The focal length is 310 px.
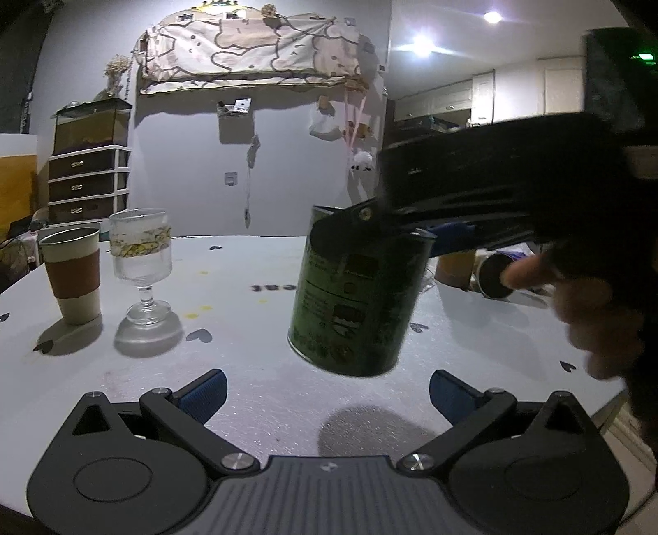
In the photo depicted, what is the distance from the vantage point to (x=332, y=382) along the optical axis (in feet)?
0.810

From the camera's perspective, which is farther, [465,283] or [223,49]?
[223,49]

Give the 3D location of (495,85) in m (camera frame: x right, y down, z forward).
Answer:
(1.189, -1.525, 1.530)

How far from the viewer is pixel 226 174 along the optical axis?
1133mm

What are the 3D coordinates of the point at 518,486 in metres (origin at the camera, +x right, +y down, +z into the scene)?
(0.039, 0.038, 0.045)

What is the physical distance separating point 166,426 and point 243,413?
139mm

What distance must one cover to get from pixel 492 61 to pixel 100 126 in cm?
227.7

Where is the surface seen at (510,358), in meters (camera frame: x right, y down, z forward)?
(0.205, 0.065, 0.297)

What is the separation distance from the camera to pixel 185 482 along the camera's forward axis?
5.0cm

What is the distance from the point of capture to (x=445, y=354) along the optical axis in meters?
0.300

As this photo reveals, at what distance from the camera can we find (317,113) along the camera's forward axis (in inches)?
43.95

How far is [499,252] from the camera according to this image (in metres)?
0.455

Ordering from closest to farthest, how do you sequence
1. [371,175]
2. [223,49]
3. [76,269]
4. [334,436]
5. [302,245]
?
[334,436]
[76,269]
[302,245]
[223,49]
[371,175]

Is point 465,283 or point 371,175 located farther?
point 371,175

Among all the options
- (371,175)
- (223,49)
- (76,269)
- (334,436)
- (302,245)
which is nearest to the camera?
(334,436)

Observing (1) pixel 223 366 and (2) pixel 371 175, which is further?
(2) pixel 371 175

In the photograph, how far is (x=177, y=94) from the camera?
3.022 feet

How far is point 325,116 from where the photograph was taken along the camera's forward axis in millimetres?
1130

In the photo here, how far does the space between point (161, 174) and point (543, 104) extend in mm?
2058

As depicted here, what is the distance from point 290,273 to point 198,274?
0.480 ft

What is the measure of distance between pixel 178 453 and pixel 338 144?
1338mm

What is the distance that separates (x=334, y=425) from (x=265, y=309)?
0.631 ft

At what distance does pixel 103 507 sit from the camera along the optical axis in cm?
3.7
